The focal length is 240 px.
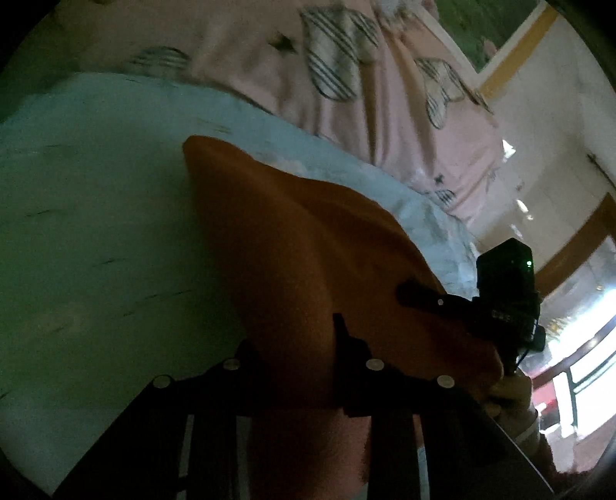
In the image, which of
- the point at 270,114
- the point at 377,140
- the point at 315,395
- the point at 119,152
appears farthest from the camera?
the point at 377,140

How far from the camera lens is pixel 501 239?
4.412 ft

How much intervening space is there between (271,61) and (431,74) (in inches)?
13.86

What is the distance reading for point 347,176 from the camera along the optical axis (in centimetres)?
41.3

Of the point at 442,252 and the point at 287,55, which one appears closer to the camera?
the point at 287,55

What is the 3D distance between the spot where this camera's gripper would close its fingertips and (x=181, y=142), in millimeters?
245

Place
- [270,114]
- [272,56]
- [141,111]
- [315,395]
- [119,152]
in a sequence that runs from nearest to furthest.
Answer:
[315,395] < [119,152] < [141,111] < [272,56] < [270,114]

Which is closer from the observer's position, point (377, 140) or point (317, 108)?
point (317, 108)

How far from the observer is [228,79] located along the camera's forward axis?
0.294 metres

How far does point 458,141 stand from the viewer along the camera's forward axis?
1.601 feet

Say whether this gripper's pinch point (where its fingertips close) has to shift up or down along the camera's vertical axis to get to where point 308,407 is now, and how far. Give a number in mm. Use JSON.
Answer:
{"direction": "down", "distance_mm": 24}

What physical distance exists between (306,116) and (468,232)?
700 millimetres

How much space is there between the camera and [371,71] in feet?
1.040

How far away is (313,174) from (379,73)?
0.246m

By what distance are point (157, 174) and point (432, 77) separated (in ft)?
1.843

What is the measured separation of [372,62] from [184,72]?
0.324 meters

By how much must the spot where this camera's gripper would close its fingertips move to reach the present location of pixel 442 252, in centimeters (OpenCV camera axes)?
(32.0, -4.8, 35.1)

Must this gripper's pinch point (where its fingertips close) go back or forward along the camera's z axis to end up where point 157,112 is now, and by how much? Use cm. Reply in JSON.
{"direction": "forward", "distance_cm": 9.3}

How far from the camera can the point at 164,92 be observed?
242mm

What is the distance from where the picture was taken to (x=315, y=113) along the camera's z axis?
0.381 m

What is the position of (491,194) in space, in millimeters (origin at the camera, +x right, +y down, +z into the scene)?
(746, -254, 700)

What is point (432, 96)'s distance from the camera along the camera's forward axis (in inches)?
15.17

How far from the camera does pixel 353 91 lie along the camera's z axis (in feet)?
1.139

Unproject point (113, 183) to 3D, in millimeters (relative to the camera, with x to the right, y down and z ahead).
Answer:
(-178, -70, 161)

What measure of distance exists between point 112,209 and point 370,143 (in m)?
0.470

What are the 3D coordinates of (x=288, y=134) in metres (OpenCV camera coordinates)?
(-0.025, -0.210, 0.363)

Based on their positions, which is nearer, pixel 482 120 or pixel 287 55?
pixel 287 55
